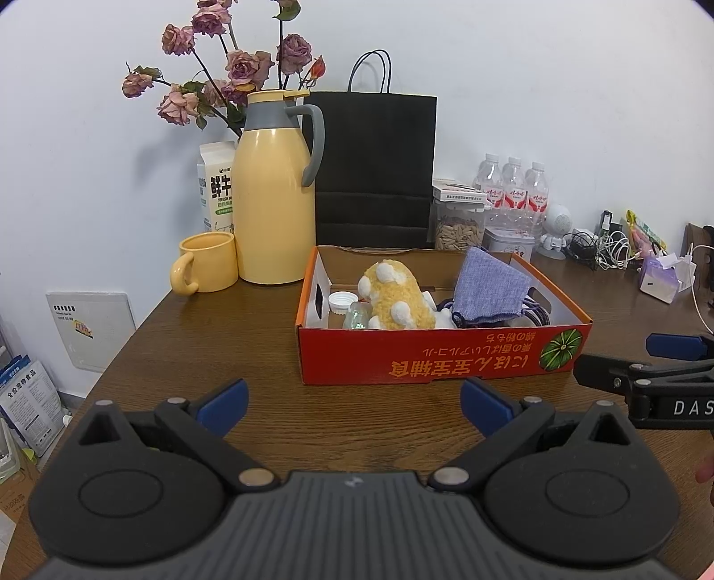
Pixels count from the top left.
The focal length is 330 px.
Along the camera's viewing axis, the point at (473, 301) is 37 centimetres out.
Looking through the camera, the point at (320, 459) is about 25 centimetres away.
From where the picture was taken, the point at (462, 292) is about 39 centimetres away.
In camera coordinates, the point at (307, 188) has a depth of 50 centimetres.
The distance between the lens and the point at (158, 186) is 70 centimetres.
